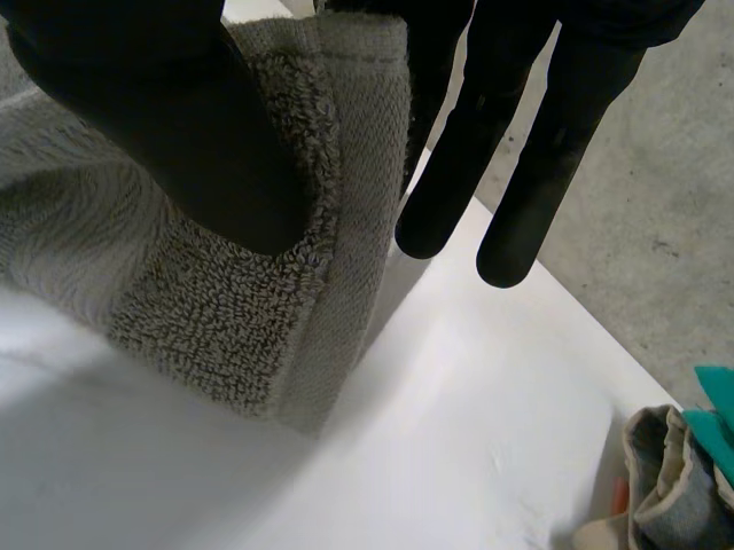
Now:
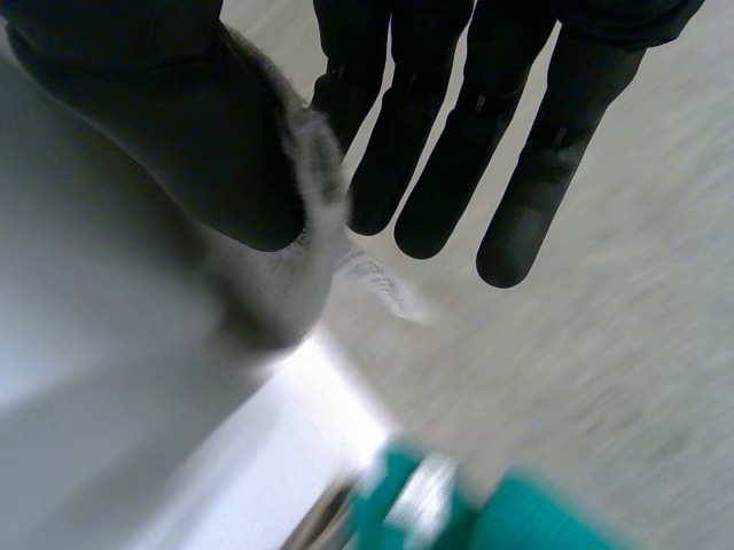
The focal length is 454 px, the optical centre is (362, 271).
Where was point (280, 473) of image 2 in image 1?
[568, 411]
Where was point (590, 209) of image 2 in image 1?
out of view
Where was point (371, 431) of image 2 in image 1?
[625, 373]
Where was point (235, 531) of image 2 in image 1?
[553, 465]
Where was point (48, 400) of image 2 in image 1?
[376, 335]
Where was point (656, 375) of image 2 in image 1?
out of view
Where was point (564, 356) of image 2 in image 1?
out of view
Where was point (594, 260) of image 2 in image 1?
out of view
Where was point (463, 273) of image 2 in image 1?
[724, 185]
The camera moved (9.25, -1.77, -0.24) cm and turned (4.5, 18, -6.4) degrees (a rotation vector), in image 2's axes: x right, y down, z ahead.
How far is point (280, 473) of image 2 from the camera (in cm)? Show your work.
Match in image 1: (568, 411)
Lens distortion: small
Without the rotation = (568, 411) rotated by (-4.5, -18, 6.4) degrees = (399, 452)
Shift in x = 399 − 280 = 119 px
Pixels from centre = 399 − 362 = 37 px
Depth = (focal length × move right − pixels from centre × move ahead) ÷ shift = (454 × 9.25 − 37 × (-0.24)) ÷ 119 = (4199.5 − (-8.88)) ÷ 119 = 4208.38 ÷ 119 = 35.4 cm
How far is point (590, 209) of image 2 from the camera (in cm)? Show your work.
Match in image 1: out of view, so can't triangulate
Estimated depth ≈ 51.6 cm
